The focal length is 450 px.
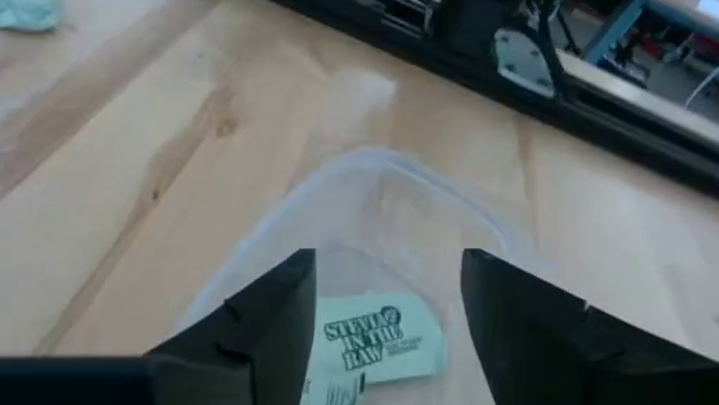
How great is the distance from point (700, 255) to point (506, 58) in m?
0.20

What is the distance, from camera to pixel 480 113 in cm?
33.5

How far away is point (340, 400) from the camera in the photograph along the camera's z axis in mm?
148

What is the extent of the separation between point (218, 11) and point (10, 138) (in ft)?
0.54

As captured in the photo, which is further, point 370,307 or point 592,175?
point 592,175

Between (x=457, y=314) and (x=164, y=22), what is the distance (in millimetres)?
234

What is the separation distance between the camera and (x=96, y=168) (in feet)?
0.59

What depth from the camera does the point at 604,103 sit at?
39.3cm

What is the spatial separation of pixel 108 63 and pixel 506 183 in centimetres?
23.8

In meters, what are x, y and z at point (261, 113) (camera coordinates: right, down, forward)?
(-0.054, -0.049, 0.241)

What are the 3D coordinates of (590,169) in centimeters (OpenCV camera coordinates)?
(17.4, -2.5, 34.0)

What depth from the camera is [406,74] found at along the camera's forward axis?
33.2 cm

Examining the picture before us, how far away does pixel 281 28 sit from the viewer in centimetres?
30.9

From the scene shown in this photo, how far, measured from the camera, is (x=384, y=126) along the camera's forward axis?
275 millimetres

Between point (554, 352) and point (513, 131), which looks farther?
point (513, 131)

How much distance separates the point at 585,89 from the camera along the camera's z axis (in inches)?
15.45

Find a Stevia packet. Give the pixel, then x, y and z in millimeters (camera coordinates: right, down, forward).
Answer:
(376, 337), at (6, 51, 172)

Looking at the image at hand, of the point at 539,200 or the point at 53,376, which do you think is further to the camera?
the point at 539,200

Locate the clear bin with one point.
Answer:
(376, 187)
